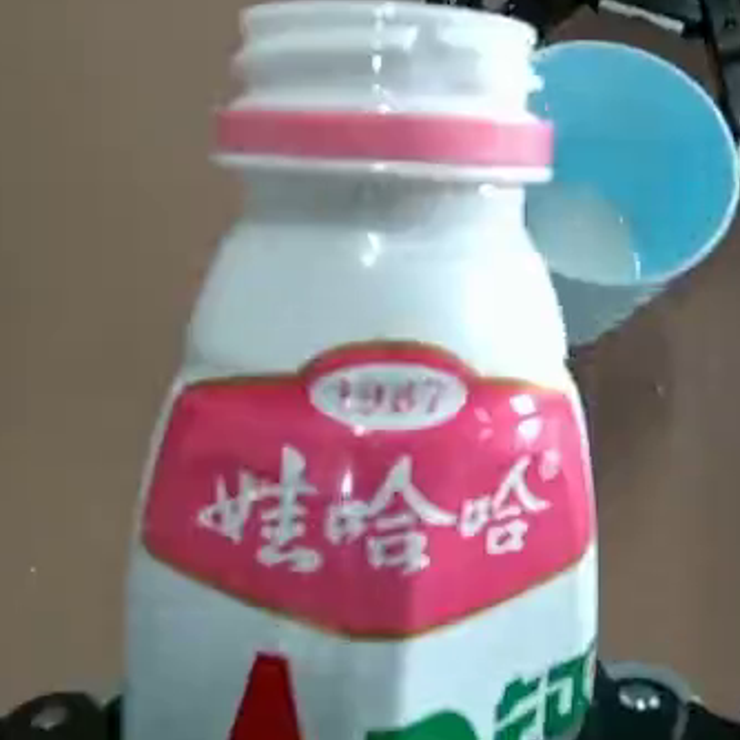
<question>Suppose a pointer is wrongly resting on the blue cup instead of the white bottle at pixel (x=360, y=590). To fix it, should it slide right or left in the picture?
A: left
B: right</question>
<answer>A</answer>
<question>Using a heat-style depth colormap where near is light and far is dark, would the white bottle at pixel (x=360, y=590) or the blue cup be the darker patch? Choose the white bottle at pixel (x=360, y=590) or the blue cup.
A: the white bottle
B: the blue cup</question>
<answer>B</answer>
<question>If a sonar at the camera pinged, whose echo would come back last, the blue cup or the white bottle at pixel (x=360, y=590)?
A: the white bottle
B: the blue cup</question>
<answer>B</answer>
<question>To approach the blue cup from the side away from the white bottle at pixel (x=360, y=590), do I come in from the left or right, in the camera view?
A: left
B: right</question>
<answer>B</answer>
